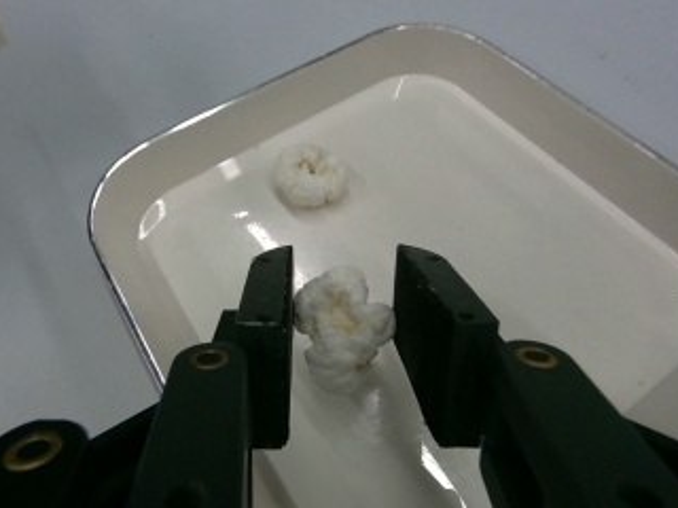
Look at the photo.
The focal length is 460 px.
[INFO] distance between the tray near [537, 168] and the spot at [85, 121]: 17 centimeters
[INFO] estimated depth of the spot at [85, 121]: 18 centimeters
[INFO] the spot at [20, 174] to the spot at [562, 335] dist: 19 centimeters
